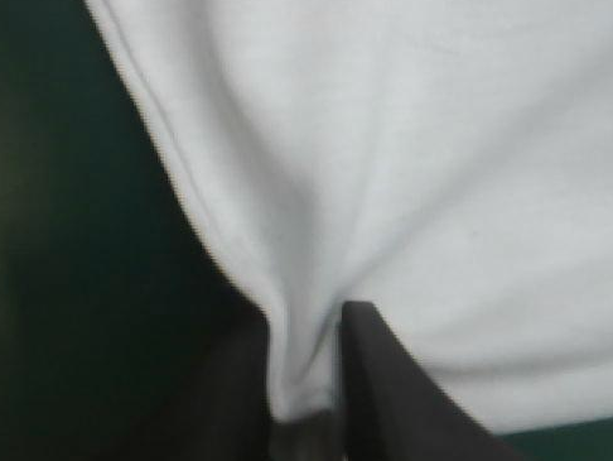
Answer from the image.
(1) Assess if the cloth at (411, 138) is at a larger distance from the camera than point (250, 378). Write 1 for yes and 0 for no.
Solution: 1
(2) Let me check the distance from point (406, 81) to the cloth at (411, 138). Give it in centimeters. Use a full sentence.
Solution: The real-world distance between point (406, 81) and the cloth at (411, 138) is approximately 1.2 cm.
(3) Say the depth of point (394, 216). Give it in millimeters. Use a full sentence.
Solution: Point (394, 216) lies at roughly 133 mm from the camera.
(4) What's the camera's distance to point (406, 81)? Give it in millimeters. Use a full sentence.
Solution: The distance between the lens and point (406, 81) is 131 mm.
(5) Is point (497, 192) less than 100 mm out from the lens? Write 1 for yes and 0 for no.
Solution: 0
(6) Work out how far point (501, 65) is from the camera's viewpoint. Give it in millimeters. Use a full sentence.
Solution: From the viewpoint of this photo, point (501, 65) is 133 mm away.
